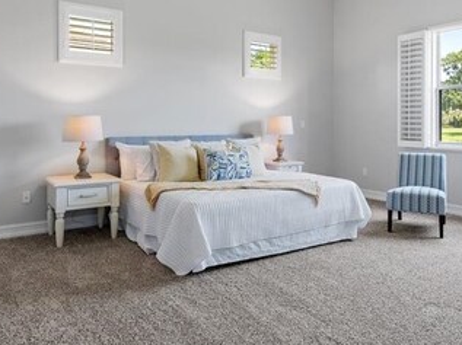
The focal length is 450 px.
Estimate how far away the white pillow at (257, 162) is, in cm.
518.0
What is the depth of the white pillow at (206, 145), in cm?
493.0
